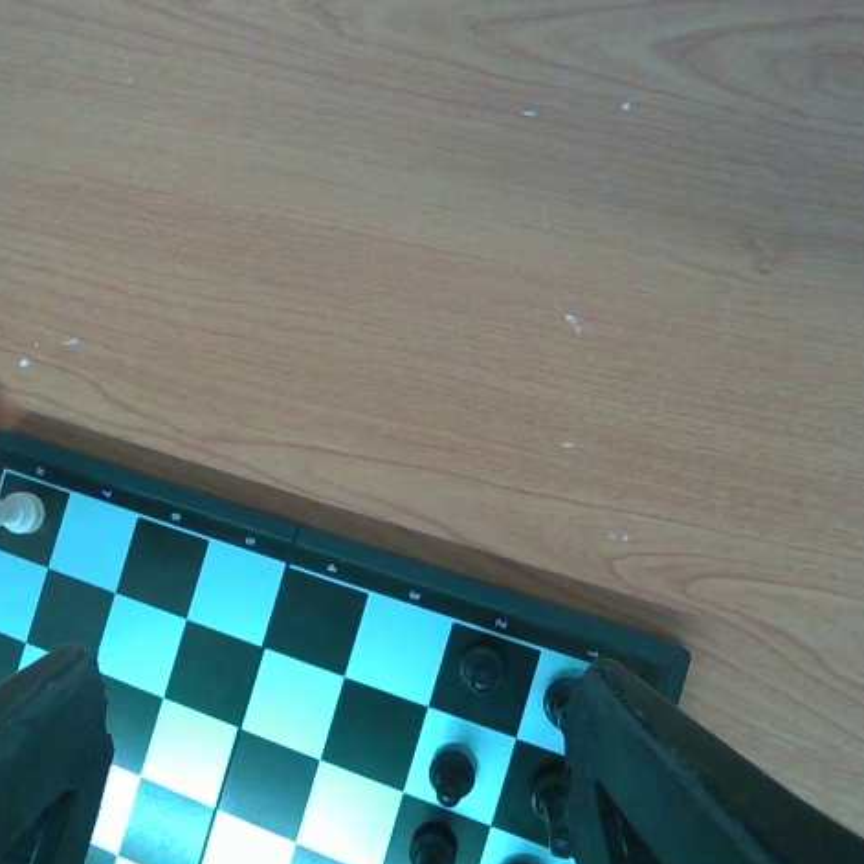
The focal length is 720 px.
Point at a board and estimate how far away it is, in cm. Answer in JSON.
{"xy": [279, 655], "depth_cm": 26.8}
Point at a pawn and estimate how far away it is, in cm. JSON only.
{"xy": [454, 771], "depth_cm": 24.7}
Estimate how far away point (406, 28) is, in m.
0.29
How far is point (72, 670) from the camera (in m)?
0.08
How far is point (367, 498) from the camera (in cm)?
28.2
